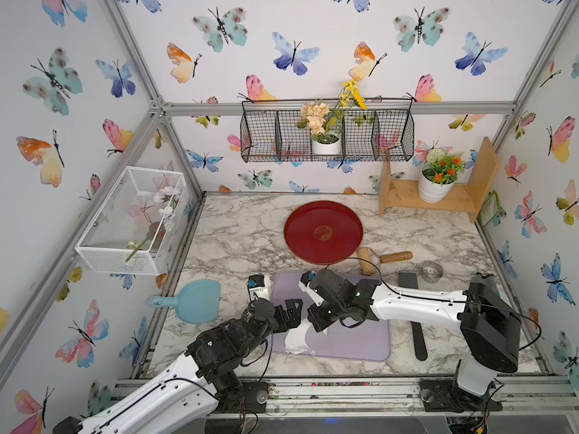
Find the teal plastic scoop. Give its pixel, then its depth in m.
(197, 301), 0.934 m
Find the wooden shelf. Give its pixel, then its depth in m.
(467, 198), 1.121 m
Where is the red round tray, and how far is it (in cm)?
(322, 232), 110.2 cm
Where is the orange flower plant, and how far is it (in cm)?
(444, 169), 99.6 cm
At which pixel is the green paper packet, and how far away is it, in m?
(490, 210), 1.128 m
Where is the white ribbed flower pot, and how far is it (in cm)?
(429, 192), 105.0 cm
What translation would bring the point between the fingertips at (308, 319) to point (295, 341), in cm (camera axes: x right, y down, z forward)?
-3.9, 7.3, 2.2
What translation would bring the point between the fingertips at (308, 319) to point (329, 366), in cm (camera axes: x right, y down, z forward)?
6.0, 13.0, -1.3
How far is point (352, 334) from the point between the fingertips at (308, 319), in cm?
15.0
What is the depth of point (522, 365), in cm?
80.8
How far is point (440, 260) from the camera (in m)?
1.023
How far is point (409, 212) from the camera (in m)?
1.169
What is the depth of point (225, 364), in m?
0.533
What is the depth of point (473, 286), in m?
0.490
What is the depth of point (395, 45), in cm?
83.6
